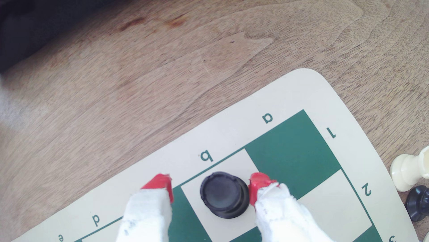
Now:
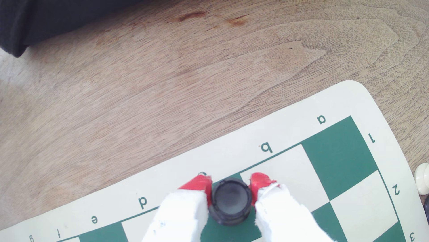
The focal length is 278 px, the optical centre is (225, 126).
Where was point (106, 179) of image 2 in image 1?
[66, 198]
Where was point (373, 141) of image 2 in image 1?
[333, 136]
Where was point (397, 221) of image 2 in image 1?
[372, 225]
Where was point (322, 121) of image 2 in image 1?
[268, 120]
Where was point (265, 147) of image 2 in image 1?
[205, 156]
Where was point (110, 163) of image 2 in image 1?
[67, 183]
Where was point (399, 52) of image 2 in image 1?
[365, 28]
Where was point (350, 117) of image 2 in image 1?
[302, 111]
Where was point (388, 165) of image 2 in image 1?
[354, 162]
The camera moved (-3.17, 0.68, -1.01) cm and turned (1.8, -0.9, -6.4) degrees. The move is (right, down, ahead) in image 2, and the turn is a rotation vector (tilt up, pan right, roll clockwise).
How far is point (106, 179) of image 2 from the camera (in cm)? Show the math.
Same point in image 1: (66, 198)
Lens distortion: too large to triangulate
Depth ≈ 15.3 cm
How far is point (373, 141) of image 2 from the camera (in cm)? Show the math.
Same point in image 1: (333, 136)
Lens distortion: too large to triangulate
Depth ≈ 14.5 cm
